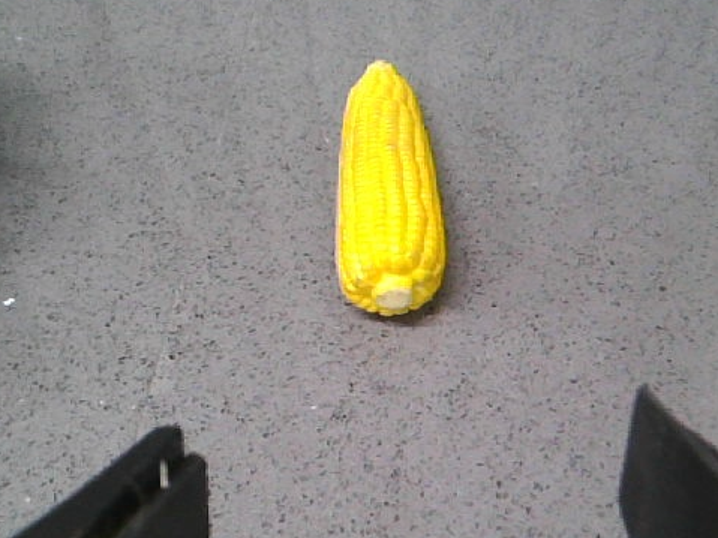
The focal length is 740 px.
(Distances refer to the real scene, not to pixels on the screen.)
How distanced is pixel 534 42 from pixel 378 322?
26.1 centimetres

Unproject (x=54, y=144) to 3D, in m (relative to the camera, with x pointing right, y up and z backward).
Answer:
(-0.178, 0.073, -0.447)

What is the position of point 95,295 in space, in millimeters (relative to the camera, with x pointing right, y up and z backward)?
(-128, -13, -369)

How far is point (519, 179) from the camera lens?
1.361ft

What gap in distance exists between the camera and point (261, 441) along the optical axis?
31.3cm

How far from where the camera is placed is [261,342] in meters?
0.35

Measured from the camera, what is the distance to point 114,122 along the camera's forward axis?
459mm

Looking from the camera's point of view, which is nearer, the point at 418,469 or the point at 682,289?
the point at 418,469

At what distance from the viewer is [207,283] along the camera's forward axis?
1.219 ft

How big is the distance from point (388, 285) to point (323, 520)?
0.10 m

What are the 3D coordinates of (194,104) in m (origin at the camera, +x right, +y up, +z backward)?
(-0.103, 0.103, -0.469)

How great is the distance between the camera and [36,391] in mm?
334

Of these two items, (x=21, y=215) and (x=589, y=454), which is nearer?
(x=589, y=454)

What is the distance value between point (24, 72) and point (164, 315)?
23.8cm

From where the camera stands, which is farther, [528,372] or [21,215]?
[21,215]

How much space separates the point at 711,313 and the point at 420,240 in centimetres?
14.6

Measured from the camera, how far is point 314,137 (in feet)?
1.46

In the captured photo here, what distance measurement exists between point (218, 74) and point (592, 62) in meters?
0.25

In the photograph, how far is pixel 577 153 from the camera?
1.398 feet

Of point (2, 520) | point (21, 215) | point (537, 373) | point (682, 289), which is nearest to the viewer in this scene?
point (2, 520)

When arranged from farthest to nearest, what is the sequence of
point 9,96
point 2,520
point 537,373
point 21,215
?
1. point 9,96
2. point 21,215
3. point 537,373
4. point 2,520

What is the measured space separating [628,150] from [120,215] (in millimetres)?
289

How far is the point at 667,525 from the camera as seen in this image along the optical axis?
97mm
